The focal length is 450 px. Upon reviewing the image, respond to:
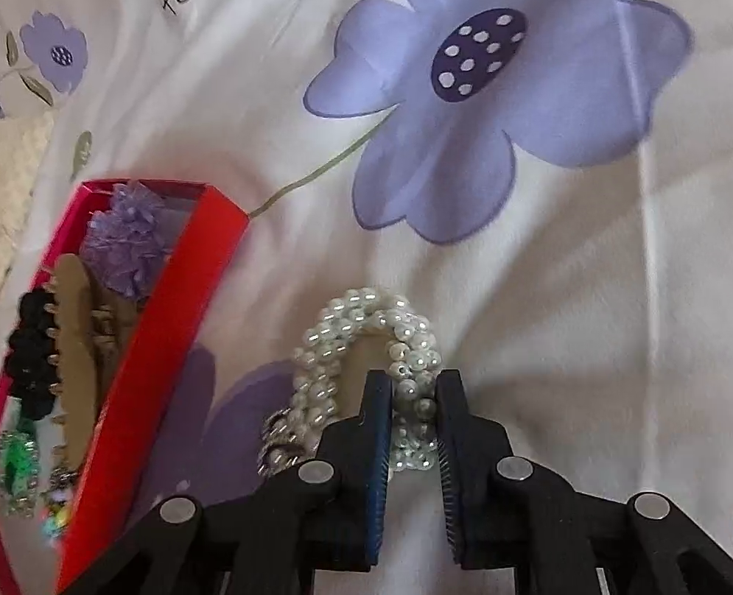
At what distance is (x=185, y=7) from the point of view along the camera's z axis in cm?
27.2

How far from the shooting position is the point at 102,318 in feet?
0.616

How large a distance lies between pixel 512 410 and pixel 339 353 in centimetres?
5.9

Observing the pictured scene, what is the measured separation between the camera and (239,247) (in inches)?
8.00

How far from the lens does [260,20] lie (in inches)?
8.91

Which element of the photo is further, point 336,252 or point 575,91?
point 336,252

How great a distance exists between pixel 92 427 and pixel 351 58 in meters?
0.204

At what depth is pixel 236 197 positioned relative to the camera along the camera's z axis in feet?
0.676

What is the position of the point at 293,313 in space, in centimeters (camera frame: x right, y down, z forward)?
(-2.8, 0.6, 17.5)

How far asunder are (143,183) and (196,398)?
0.412 ft

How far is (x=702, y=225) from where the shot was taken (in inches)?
3.51

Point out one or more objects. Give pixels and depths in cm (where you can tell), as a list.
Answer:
- red box [141,350]: 16.7 cm
- white pearl bracelet [354,342]

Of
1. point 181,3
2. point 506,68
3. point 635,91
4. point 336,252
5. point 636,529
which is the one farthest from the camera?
point 181,3

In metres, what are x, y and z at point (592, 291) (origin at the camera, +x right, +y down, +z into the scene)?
(0.057, -0.001, 0.104)

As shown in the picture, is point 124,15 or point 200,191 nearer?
point 200,191

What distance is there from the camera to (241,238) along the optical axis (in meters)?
0.202

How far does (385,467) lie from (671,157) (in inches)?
4.21

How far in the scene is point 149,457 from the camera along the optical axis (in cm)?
17.8
